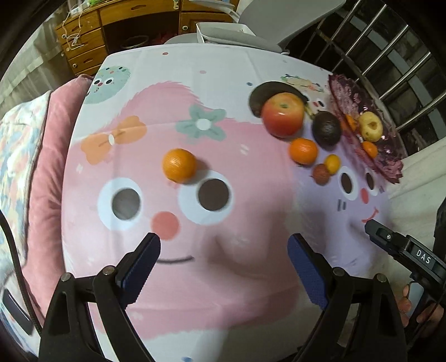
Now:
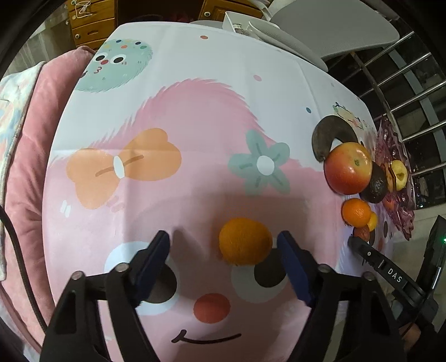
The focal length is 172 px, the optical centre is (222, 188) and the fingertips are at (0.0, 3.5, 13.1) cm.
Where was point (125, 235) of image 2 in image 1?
[113, 175]
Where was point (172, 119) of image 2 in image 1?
[142, 109]
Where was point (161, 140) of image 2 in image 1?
[135, 121]
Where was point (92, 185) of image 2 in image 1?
[96, 151]
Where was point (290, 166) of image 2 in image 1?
[226, 123]
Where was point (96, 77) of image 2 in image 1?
[96, 94]
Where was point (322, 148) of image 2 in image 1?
[253, 104]
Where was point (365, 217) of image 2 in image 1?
[311, 151]
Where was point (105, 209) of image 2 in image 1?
[102, 162]
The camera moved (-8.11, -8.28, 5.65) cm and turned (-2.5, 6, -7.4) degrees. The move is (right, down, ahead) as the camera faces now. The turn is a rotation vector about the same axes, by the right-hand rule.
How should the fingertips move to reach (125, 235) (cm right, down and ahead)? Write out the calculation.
In image 1: (113, 175)
Lens distortion: too large to triangulate
Depth by eye ≈ 11.8 cm
Right of the camera ≈ -7.7 cm
Down from the camera ≈ 3.8 cm
Offset = (right, down, depth) - fingertips = (-7.7, 3.8, 11.8) - (0.0, 3.5, 13.1) = (-7.7, 0.3, -1.3) cm
Is that point where the fingertips would close? no
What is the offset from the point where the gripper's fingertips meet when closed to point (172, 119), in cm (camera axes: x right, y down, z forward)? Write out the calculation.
In image 1: (142, 109)
Lens distortion: too large to triangulate
Depth by eye ≈ 14.8 cm
Right of the camera ≈ -4.7 cm
Down from the camera ≈ -6.6 cm
Offset = (right, down, depth) - fingertips = (-4.7, -6.6, 14.8) - (0.0, 3.5, 13.1) = (-4.7, -10.1, 1.7) cm
Is that point where the fingertips would close? no
